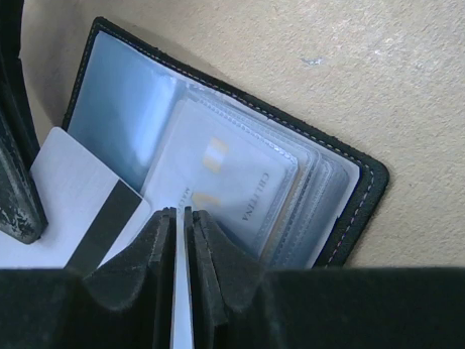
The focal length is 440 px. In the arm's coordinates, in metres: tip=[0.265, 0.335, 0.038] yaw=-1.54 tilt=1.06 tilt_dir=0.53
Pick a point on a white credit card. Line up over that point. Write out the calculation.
White credit card: pixel (99, 212)
Going straight down, the gripper lands at: (181, 228)
Error right in the image: about -0.051 m
Error up in the image: about 0.004 m
Image right, in the arm's axes = (cos(yaw), sin(yaw)) = (cos(-1.54), sin(-1.54)) = (0.031, -1.000)
Image up, in the arm's axes = (-sin(yaw), cos(yaw)) = (1.000, 0.031)
Move = error right * image right + error up * image up = -0.051 * (0.031, -1.000) + 0.004 * (1.000, 0.031) = (0.002, 0.051) m
Target = tip + move = (0.265, 0.335) + (0.002, 0.051) = (0.267, 0.386) m
Distance to move = sqrt(0.002^2 + 0.051^2) = 0.051 m
Lined up already (within 0.02 m)? 0.051 >= 0.02, so no
